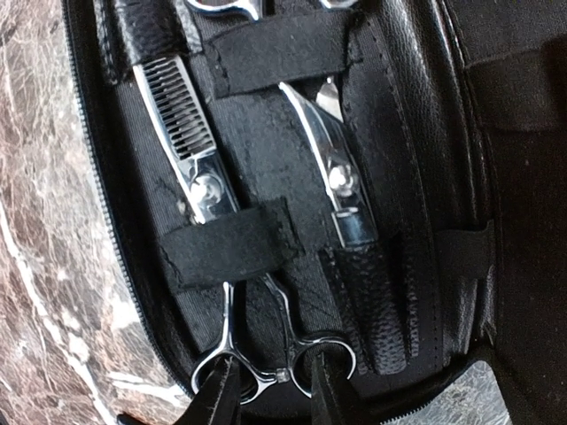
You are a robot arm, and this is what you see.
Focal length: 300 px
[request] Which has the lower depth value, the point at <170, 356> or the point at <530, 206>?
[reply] the point at <530, 206>
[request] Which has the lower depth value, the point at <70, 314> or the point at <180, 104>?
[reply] the point at <180, 104>
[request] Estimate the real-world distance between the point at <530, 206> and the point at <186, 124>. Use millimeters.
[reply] 96 mm
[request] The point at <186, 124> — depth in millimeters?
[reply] 77 mm
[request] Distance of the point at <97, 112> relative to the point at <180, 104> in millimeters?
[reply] 25 mm
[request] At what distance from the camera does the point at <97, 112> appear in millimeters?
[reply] 72 mm
